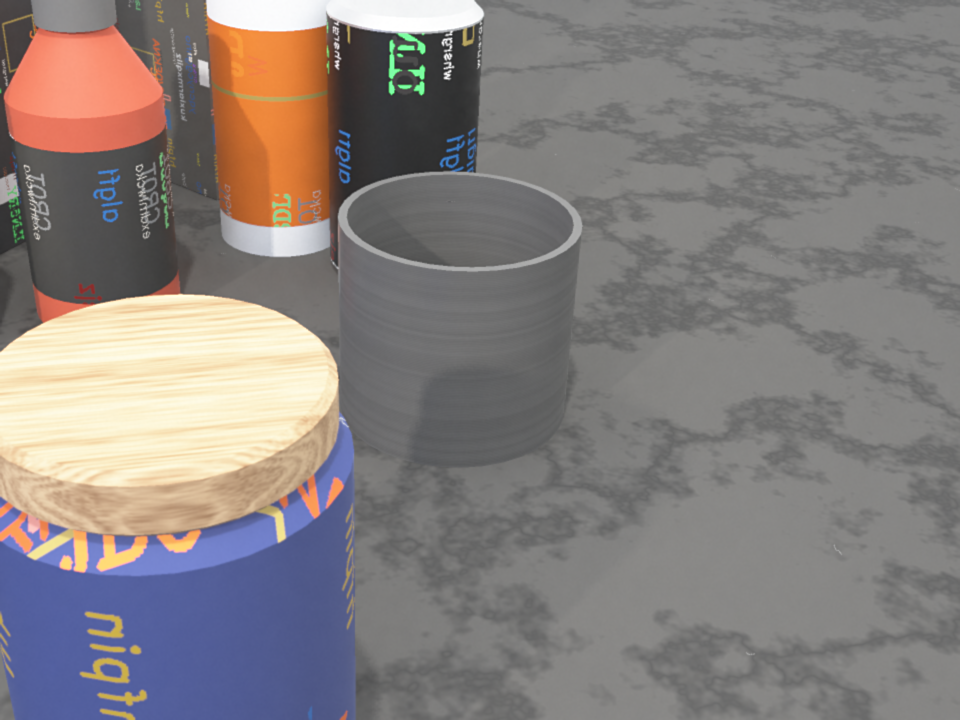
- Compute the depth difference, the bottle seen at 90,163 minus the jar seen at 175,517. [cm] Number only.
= 23.6
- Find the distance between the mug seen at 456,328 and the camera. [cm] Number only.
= 39.9
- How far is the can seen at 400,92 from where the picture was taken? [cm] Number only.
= 49.2
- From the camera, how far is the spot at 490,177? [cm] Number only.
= 45.9
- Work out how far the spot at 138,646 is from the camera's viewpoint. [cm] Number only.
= 23.1
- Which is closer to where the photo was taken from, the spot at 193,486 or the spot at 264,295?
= spot at 193,486
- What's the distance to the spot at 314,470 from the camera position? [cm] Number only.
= 24.0
